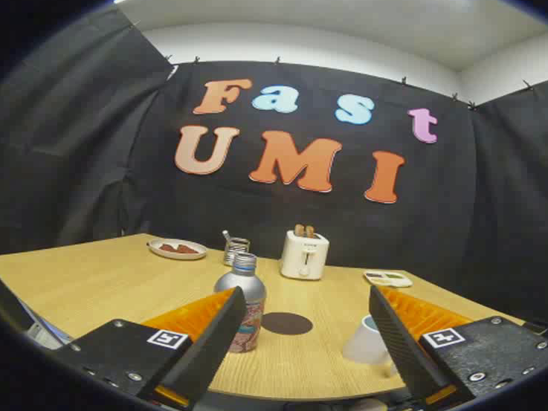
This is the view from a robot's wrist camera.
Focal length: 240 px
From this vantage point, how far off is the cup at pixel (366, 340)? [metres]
~0.259 m.
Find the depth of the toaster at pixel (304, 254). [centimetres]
~67.5 cm.
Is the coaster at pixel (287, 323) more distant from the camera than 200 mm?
Yes.
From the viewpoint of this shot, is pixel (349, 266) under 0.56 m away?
No.
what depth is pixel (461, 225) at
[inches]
~34.4 in.
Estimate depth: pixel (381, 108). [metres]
~0.948 m.
